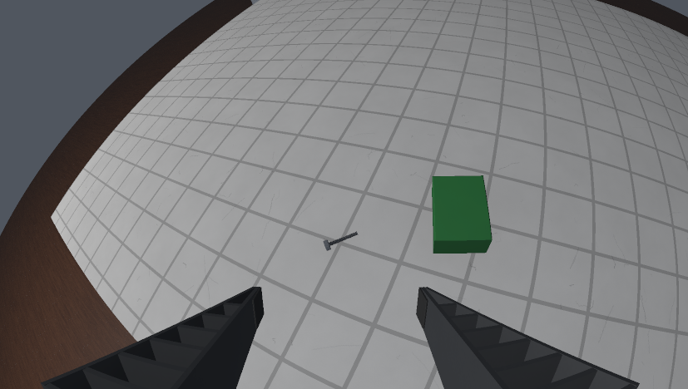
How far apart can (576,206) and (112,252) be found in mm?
561

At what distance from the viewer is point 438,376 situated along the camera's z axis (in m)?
0.188

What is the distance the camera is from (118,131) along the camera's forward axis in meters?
0.539

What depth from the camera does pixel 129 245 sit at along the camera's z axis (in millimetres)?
331

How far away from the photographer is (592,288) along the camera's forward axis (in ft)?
0.616

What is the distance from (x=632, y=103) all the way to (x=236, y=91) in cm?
63.2

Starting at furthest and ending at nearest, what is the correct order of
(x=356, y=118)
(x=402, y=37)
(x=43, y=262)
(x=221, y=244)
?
(x=43, y=262) > (x=402, y=37) > (x=356, y=118) > (x=221, y=244)

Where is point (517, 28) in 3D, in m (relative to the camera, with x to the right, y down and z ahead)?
(0.313, -0.300, 0.429)

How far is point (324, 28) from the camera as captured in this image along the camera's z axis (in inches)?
21.64

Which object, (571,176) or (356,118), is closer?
(571,176)

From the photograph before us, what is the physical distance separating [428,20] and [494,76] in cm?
21.5

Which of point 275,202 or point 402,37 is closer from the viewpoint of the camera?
point 275,202

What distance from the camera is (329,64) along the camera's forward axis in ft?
1.495

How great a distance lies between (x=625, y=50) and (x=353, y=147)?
56.8 centimetres

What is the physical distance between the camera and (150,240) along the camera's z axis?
0.327 meters

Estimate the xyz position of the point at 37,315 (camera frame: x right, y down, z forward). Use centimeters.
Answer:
(-205.5, 81.3, 116.4)

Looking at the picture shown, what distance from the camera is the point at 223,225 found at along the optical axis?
1.028 ft
